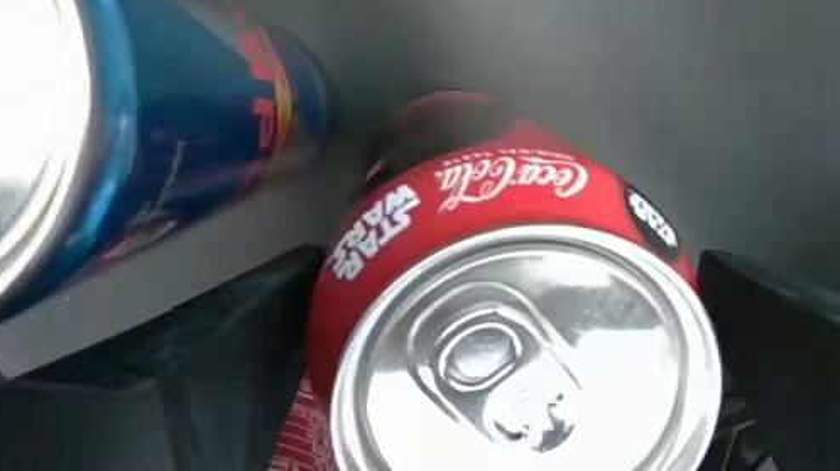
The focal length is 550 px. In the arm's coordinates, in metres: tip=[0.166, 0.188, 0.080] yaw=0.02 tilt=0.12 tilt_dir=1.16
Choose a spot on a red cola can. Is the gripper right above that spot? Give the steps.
Red cola can: at (511, 319)
Spot straight below the gripper: (513, 264)
Offset right in the picture: about -0.005 m
Offset up in the picture: about 0.005 m (as if seen from straight overhead; perspective puts the point's pixel below the landing spot)
Picture right, in the arm's axes = (cos(yaw), sin(yaw)) = (cos(0.02), sin(0.02)) = (1.000, 0.020)
Picture up, in the arm's axes = (-sin(yaw), cos(yaw)) = (-0.020, 1.000)
Move = offset right * picture right + offset up * picture up = -0.005 * (1.000, 0.020) + 0.005 * (-0.020, 1.000) = (-0.005, 0.005) m
Target = tip + move = (0.166, 0.188) + (-0.005, 0.005) = (0.161, 0.193) m
Length of the move = sqrt((-0.005)^2 + 0.005^2) = 0.007 m
Lined up (within 0.02 m)? 0.007 < 0.02, so yes
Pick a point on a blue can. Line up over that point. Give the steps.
Blue can: at (22, 117)
Spot straight below the gripper: (513, 264)
Offset right in the picture: about -0.056 m
Offset up in the picture: about 0.036 m
Picture right, in the arm's axes = (cos(yaw), sin(yaw)) = (cos(0.02), sin(0.02)) = (1.000, 0.020)
Picture up, in the arm's axes = (-sin(yaw), cos(yaw)) = (-0.020, 1.000)
Move = offset right * picture right + offset up * picture up = -0.056 * (1.000, 0.020) + 0.036 * (-0.020, 1.000) = (-0.057, 0.035) m
Target = tip + move = (0.166, 0.188) + (-0.057, 0.035) = (0.109, 0.223) m
Length of the move = sqrt((-0.057)^2 + 0.035^2) = 0.067 m
Lined up already (within 0.02 m)? 0.067 >= 0.02, so no
